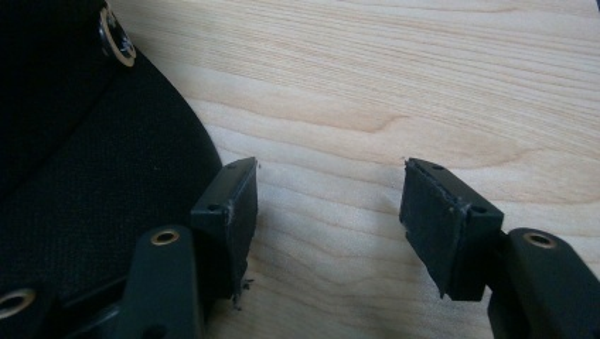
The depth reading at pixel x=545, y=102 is 5.7 inches.
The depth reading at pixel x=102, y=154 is 4.9 inches.
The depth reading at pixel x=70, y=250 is 3.4 inches.
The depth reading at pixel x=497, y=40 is 6.6 inches.
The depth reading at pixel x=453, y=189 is 3.0 inches.
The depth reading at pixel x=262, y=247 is 4.7 inches.
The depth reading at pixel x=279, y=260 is 4.6 inches.
